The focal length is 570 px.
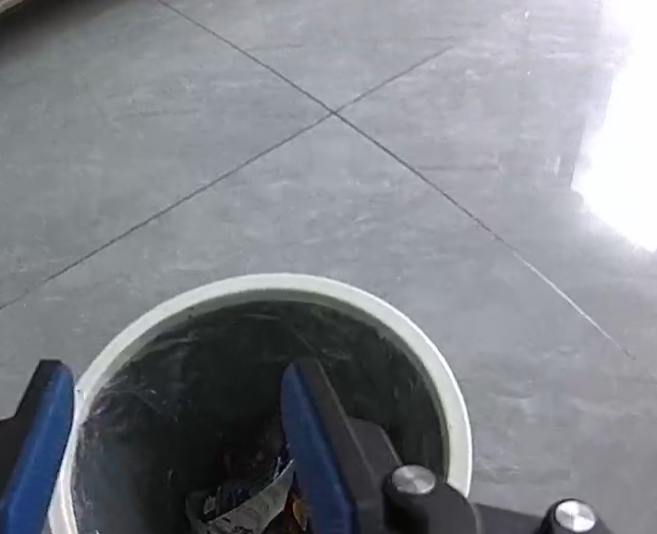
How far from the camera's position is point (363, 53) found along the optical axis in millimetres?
987

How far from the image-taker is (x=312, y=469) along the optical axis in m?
0.100

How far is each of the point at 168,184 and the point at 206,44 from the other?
1.333ft

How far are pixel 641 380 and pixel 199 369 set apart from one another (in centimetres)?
48.7

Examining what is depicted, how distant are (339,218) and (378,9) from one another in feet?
1.879

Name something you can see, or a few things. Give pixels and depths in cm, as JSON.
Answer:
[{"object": "white-blue wrapper", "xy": [234, 514], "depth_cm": 41.4}]

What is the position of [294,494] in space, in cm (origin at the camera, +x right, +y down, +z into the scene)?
(-1.9, 17.5, 41.4)

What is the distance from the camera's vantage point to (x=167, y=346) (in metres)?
0.368

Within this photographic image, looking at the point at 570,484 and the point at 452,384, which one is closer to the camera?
the point at 452,384

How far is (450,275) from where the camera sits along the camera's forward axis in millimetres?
679

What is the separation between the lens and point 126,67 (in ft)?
3.467

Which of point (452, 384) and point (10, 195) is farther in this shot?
point (10, 195)

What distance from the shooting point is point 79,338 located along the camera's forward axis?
0.670m

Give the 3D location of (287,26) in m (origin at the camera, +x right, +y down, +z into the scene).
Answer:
(-0.066, -0.484, 1.080)

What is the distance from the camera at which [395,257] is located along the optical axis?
705 millimetres

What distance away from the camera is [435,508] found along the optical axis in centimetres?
8.1

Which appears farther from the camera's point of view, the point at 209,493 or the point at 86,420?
the point at 209,493

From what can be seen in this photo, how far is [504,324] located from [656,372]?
7.88 inches
